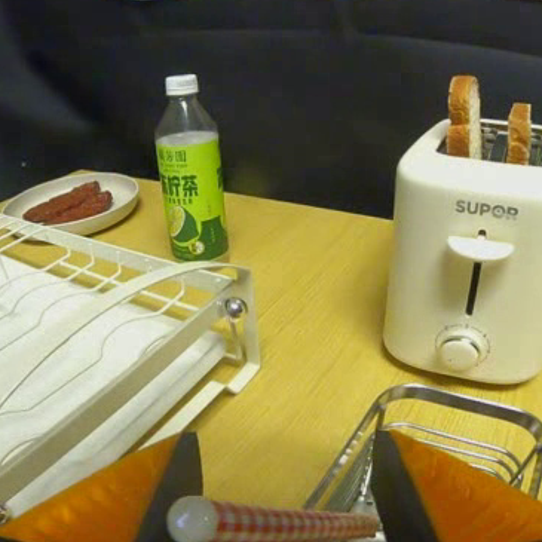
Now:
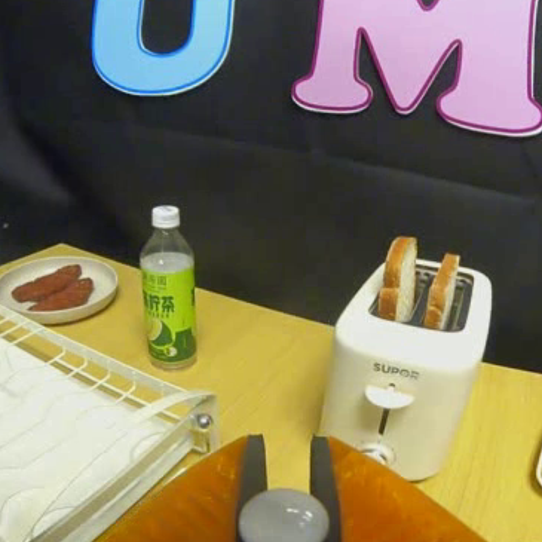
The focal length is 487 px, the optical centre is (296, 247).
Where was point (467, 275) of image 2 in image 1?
[541, 129]
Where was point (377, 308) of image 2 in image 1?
[447, 147]
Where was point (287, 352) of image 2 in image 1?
[335, 246]
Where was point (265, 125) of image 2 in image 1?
[289, 16]
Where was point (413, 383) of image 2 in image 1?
[510, 226]
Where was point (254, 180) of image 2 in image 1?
[283, 71]
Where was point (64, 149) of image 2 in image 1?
[76, 71]
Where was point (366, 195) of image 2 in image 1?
[408, 72]
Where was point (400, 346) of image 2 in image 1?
[485, 181]
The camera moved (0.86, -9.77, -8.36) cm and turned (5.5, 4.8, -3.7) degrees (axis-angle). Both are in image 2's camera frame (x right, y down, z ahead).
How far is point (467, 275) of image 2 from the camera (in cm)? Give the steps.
Same point in image 1: (541, 129)
Lens distortion: too large to triangulate
Estimated depth ≈ 48.4 cm
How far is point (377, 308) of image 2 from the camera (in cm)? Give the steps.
Same point in image 1: (447, 147)
Lens distortion: too large to triangulate
Estimated depth ≈ 42.0 cm
